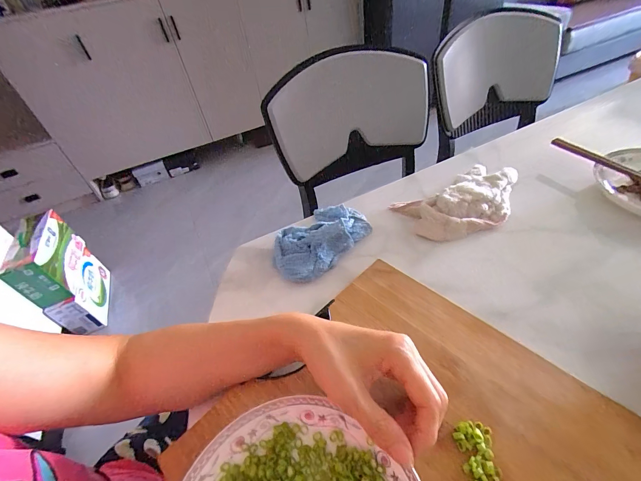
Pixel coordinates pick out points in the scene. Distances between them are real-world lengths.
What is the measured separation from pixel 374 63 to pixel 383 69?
0.025 meters

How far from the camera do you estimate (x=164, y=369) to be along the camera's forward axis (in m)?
0.292

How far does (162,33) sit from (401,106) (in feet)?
5.071

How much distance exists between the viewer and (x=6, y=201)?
1715 mm

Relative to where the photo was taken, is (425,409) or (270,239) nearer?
(425,409)

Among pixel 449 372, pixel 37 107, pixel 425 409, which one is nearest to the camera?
pixel 425 409

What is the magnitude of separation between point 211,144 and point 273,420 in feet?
7.478

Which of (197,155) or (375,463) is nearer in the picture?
(375,463)

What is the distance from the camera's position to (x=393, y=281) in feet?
1.168

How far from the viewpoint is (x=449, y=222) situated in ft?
1.384

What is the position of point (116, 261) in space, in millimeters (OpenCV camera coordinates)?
(-1280, 129, 1938)

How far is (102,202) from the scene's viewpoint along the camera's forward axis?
1.984 metres

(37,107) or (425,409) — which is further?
(37,107)

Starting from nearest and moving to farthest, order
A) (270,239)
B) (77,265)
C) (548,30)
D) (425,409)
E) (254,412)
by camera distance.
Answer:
(425,409), (254,412), (270,239), (548,30), (77,265)

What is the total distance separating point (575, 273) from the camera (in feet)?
1.195

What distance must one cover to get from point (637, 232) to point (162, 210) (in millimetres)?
2258

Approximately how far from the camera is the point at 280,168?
229.0 cm

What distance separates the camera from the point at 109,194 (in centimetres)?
198.9

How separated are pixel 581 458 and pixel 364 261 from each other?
274 mm

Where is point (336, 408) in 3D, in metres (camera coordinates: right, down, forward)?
(0.013, 0.134, 0.245)

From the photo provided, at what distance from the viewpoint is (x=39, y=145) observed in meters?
1.770

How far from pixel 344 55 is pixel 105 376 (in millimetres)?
741

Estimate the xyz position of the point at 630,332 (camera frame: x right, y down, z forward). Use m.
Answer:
(0.313, 0.092, 0.312)
